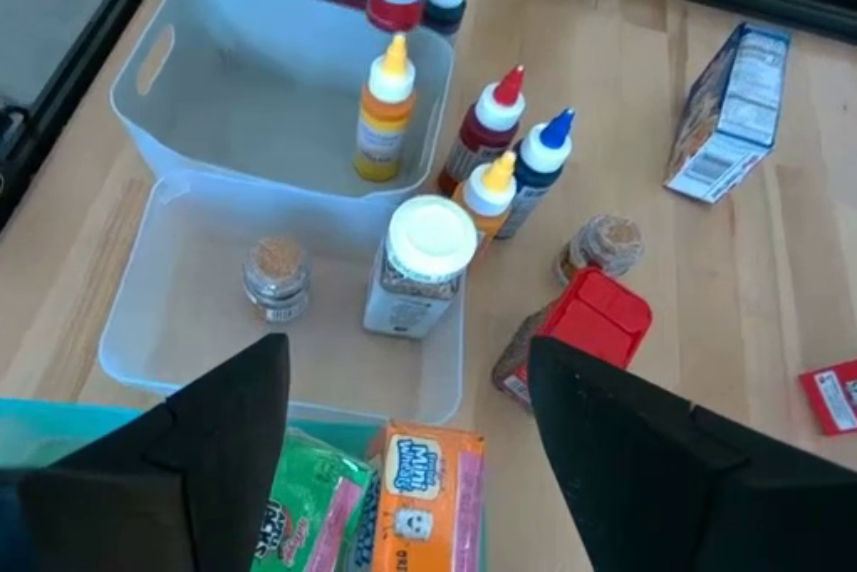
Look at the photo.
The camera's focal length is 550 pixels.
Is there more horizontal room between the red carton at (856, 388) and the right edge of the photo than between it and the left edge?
no
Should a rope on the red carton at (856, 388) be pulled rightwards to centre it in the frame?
no
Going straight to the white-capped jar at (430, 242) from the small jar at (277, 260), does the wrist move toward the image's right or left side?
right
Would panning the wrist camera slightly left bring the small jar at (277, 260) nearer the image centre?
yes
